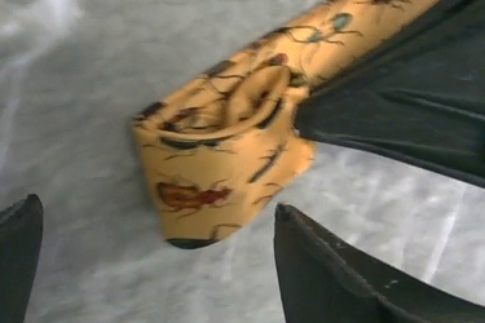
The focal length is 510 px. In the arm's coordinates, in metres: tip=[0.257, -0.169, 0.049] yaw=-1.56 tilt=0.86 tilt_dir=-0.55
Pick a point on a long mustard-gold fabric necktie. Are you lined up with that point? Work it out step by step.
Long mustard-gold fabric necktie: pixel (220, 144)
Going straight down, the gripper lands at: (104, 185)
Gap right in the picture ≈ 0.027 m
Gap up in the picture ≈ 0.017 m
Picture right, in the arm's axes = (cos(yaw), sin(yaw)) = (cos(-1.56), sin(-1.56)) = (0.011, -1.000)
Picture up, in the arm's axes = (-sin(yaw), cos(yaw)) = (1.000, 0.011)
Move = gap right × picture right + gap up × picture up = 0.027 × (0.011, -1.000) + 0.017 × (1.000, 0.011) = (0.017, -0.027) m
New position = tip + move = (0.257, -0.169) + (0.017, -0.027) = (0.274, -0.196) m
Length of the move = √(0.017² + (-0.027)²) = 0.032 m
Lined up (within 0.02 m)? 0.032 ≥ 0.02, so no
